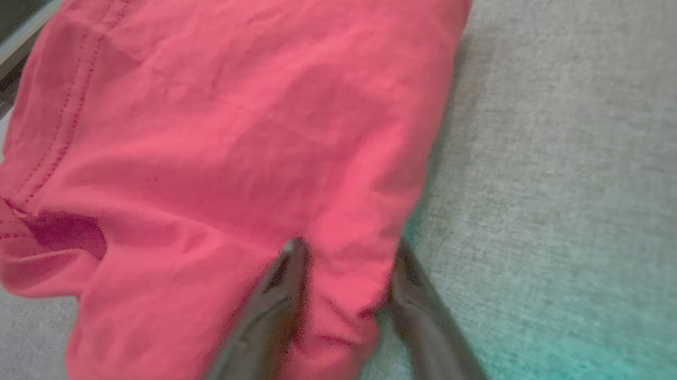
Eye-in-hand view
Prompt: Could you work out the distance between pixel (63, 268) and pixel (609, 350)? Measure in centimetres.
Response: around 15.3cm

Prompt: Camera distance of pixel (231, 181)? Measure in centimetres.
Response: around 9.9cm

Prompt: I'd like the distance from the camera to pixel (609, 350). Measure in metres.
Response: around 0.064m

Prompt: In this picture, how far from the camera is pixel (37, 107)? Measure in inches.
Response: around 4.8in

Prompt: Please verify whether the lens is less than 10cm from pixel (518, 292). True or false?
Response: true

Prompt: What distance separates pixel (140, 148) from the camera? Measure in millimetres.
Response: around 107mm

